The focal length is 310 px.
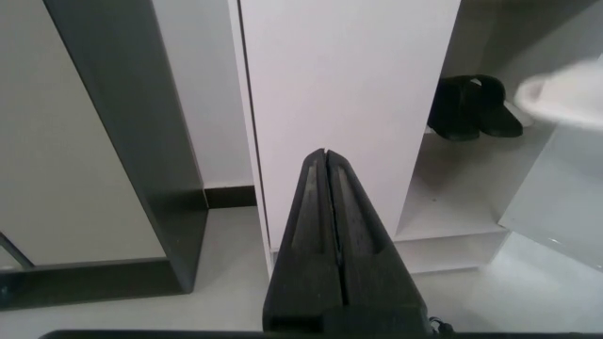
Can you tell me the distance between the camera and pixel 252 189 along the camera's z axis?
0.820 metres

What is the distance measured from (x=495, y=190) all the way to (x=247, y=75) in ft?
1.778

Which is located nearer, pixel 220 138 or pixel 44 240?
pixel 44 240

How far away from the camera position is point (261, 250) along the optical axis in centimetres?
73.8

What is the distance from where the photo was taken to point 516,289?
66.3 centimetres

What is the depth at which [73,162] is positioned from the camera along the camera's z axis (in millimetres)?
417

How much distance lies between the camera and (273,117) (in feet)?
1.305

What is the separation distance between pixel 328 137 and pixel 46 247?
51.3 centimetres

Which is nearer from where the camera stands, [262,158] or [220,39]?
[262,158]

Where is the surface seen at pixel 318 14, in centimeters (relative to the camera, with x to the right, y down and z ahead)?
(1.8, -16.9, 32.2)

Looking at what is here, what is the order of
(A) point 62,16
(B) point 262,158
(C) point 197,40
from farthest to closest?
(C) point 197,40
(B) point 262,158
(A) point 62,16

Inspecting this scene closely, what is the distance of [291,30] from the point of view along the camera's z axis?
330mm

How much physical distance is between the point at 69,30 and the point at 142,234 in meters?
0.321

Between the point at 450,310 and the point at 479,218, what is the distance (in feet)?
0.650

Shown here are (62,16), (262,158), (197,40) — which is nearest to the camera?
(62,16)

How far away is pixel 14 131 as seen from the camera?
381 millimetres

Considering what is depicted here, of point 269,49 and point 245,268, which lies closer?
point 269,49

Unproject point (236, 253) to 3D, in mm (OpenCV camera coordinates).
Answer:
(-157, 190, 733)

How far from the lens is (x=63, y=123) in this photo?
0.380 metres

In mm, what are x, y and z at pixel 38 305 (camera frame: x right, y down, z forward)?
(-546, 272, 628)

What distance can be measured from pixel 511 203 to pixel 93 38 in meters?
0.710

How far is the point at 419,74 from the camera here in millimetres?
375

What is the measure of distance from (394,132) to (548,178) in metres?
0.298
